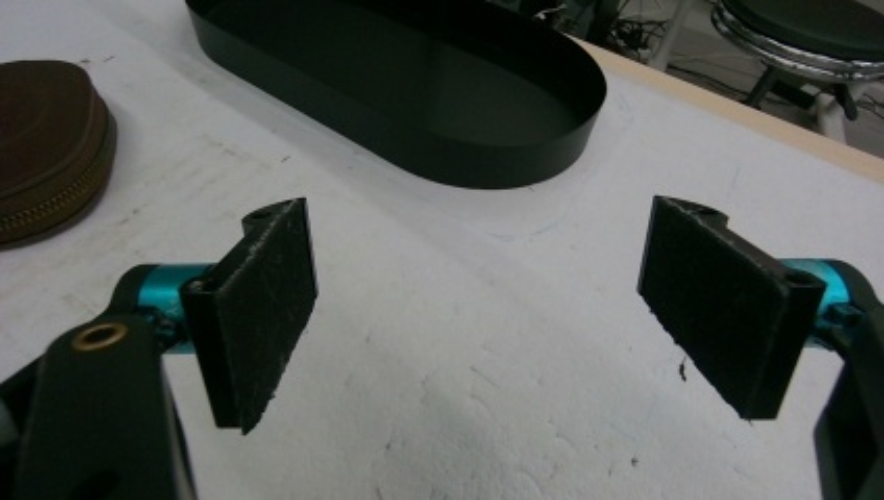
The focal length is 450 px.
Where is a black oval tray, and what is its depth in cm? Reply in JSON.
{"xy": [440, 78], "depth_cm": 30.4}
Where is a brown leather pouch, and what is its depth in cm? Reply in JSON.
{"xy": [57, 119], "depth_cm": 20.3}
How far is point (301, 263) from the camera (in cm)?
10.6
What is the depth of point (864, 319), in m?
0.074
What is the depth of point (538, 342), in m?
0.182
